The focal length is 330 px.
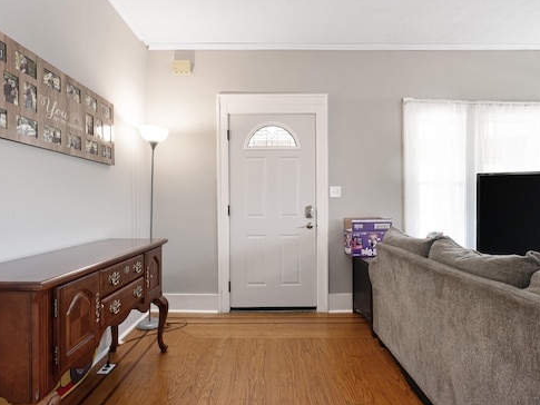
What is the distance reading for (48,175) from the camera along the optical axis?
1839 mm

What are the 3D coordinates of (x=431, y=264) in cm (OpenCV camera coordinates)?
(84, 32, 169)

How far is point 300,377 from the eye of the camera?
2074 mm

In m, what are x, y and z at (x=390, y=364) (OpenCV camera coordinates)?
(0.82, 1.11, 2.23)

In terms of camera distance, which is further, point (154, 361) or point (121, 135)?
point (121, 135)

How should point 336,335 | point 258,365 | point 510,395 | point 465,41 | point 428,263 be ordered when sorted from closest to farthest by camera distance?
point 510,395 → point 428,263 → point 258,365 → point 336,335 → point 465,41

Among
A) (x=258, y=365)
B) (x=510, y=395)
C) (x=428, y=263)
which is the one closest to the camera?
(x=510, y=395)

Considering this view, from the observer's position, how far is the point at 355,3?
8.83 feet

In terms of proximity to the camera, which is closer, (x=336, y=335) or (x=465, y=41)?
(x=336, y=335)

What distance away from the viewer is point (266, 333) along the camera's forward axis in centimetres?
281

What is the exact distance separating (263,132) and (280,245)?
1165mm

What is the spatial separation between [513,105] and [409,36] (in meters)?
1.32

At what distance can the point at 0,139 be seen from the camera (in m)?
1.52

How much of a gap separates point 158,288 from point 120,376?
1.91 ft

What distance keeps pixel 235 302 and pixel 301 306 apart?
674 mm

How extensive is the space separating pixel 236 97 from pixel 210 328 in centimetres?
223

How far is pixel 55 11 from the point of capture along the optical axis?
195 cm

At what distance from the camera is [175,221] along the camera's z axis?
133 inches

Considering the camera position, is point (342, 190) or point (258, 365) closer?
point (258, 365)

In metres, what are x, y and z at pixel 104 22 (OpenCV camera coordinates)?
(-1.25, -1.35, 2.53)

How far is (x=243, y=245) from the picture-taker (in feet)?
11.1

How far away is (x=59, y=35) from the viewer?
1981 mm

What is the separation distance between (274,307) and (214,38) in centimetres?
274
